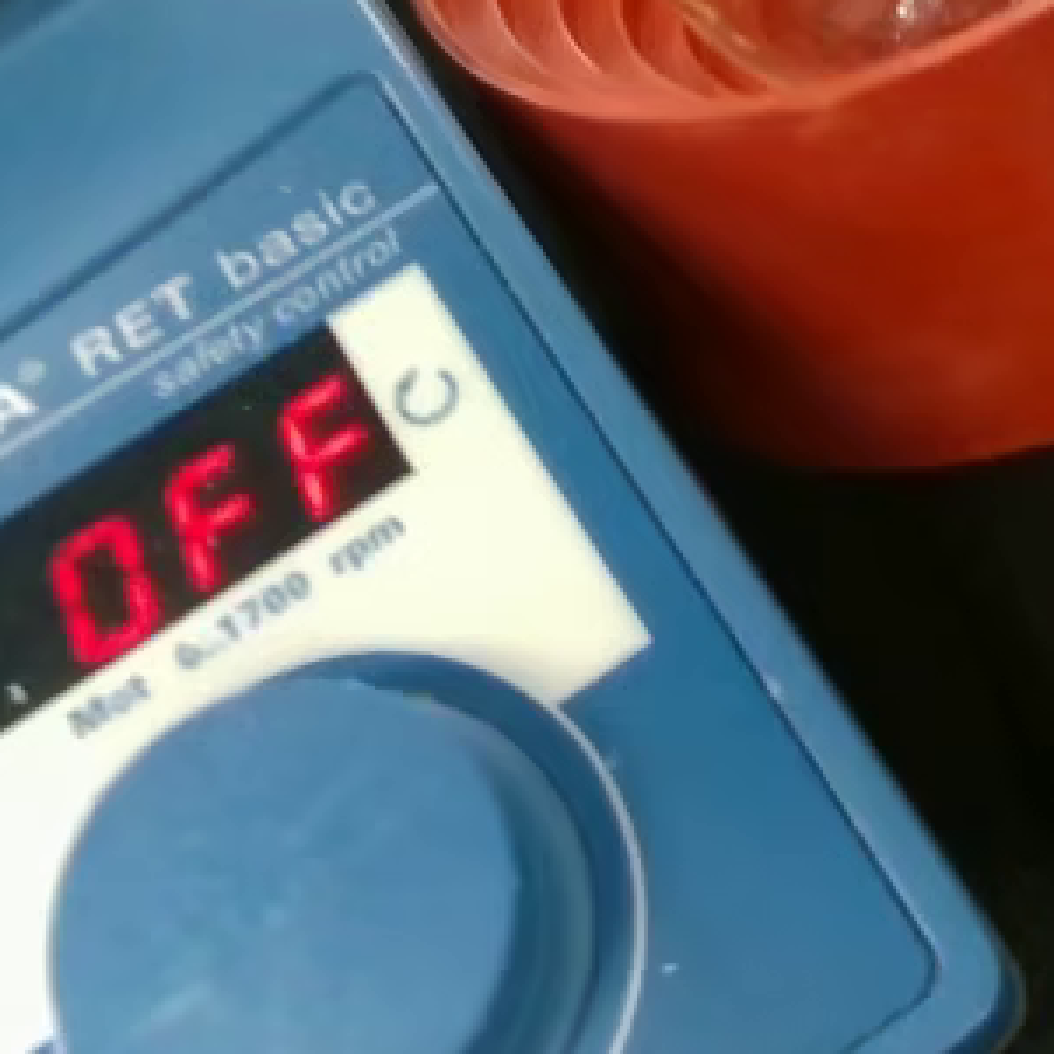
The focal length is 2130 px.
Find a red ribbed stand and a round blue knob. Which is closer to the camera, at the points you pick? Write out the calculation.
Red ribbed stand: at (989, 246), depth: about 18.8 cm
Round blue knob: at (320, 922), depth: about 13.5 cm
Compare the depths: 13.5 < 18.8
Answer: round blue knob
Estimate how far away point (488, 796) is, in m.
0.137
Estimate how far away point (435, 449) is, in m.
0.163
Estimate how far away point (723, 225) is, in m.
0.189
